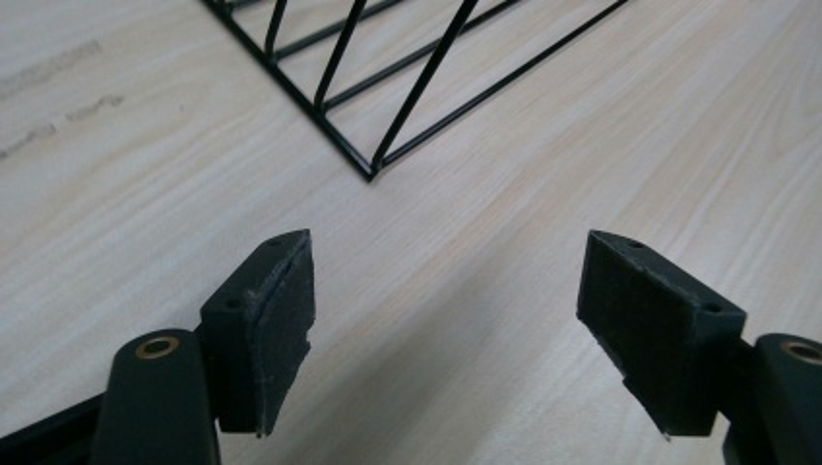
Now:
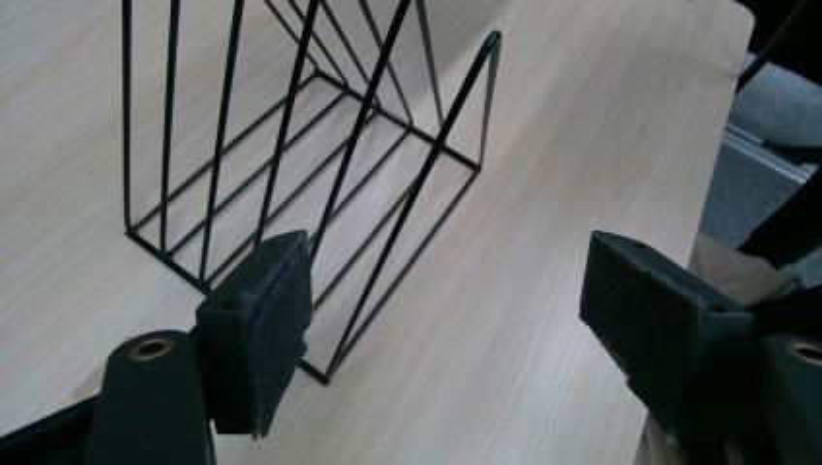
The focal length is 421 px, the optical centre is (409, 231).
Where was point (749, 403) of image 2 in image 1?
on the gripper
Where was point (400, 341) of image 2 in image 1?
[490, 162]
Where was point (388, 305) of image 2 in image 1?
[481, 112]
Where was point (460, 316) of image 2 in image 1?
[584, 156]
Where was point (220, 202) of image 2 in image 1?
out of view
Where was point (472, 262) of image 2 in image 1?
[610, 97]
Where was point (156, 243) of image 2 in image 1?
out of view
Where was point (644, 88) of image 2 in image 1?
out of view
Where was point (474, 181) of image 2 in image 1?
[625, 7]
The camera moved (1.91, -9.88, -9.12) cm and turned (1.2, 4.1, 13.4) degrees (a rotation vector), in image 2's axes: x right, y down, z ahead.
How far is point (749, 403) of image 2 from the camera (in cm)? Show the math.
Same point in image 1: it moves with the camera, so can't triangulate
Estimated depth: about 6.3 cm
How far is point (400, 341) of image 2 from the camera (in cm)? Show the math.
Same point in image 1: (490, 162)
Lens distortion: small
Without the rotation = (490, 162) rotated by (-1.2, -4.1, -13.4) degrees = (442, 158)
Parallax in y = 158 - 341 = -183 px
Pixels from centre = 158 - 231 = -73 px
Depth = (focal length * move down - pixels from centre * move ahead) / parallax = (421 * (-9.88) - (-73) * (-9.12)) / (-183) = (-4159.48 - 665.76) / (-183) = -4825.24 / (-183) = 26.4 cm
